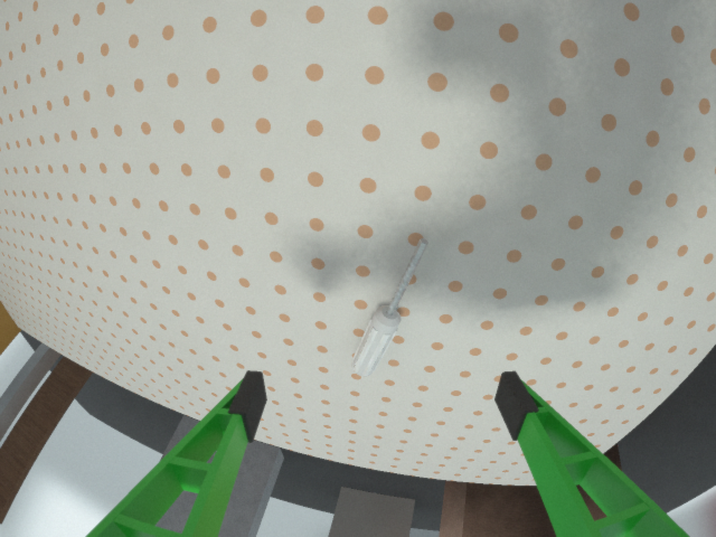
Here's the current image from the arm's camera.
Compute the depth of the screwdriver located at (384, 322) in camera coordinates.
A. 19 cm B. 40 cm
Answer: A
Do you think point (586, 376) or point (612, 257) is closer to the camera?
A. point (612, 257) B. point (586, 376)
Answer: A
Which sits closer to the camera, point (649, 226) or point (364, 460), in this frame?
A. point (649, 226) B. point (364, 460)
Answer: A
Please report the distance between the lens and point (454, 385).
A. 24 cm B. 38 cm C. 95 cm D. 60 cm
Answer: A
